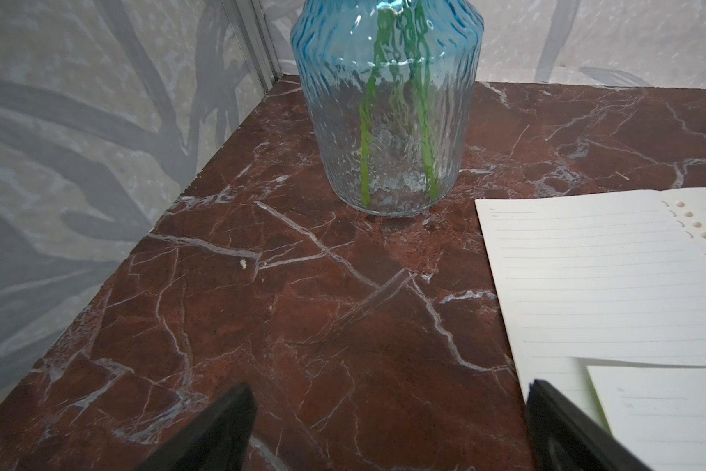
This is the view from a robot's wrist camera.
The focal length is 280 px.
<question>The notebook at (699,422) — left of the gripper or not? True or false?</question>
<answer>false</answer>
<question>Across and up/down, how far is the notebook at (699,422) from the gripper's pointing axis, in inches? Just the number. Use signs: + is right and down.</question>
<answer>[6.0, 1.9]</answer>
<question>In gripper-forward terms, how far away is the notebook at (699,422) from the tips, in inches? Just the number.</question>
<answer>0.8</answer>
